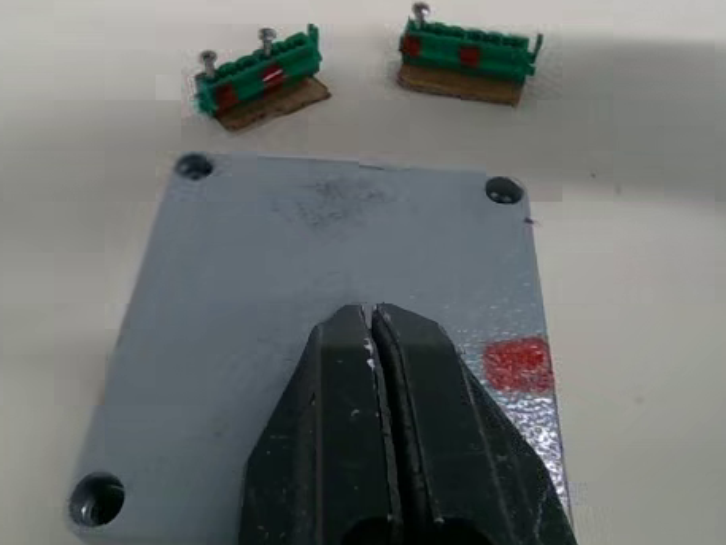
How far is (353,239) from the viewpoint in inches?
4.59

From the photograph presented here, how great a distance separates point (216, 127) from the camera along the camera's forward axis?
0.220 m

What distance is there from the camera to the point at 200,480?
8.7 centimetres

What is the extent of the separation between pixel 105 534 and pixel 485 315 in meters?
0.068

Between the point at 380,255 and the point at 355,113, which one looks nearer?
the point at 380,255

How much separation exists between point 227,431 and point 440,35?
0.561 ft

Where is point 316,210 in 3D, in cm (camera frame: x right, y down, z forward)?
(-0.9, -1.2, 12.0)

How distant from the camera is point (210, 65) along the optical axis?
8.09 inches

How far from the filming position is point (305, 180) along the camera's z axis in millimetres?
124

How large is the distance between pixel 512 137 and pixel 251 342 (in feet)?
0.513

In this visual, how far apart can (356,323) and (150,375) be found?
0.035 m

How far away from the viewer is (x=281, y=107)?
0.213 meters

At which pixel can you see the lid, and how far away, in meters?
(275,296), 0.109 meters

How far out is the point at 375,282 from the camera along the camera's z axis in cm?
11.2

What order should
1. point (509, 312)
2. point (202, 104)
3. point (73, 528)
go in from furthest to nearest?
1. point (202, 104)
2. point (509, 312)
3. point (73, 528)

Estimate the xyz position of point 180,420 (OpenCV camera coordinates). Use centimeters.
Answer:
(-2.8, 2.3, 9.4)

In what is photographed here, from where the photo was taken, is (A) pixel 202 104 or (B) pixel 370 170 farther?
(A) pixel 202 104

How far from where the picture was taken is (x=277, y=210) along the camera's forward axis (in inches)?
4.72
